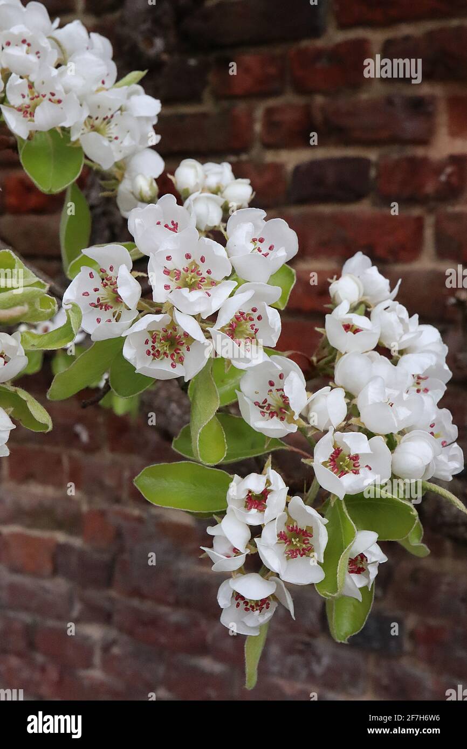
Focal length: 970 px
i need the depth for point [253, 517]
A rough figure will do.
~14in
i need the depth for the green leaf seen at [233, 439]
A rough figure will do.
~16in
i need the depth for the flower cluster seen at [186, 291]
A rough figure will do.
~13in
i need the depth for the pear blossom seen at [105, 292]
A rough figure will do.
~15in
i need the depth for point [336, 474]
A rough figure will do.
~14in
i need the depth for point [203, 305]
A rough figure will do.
~13in
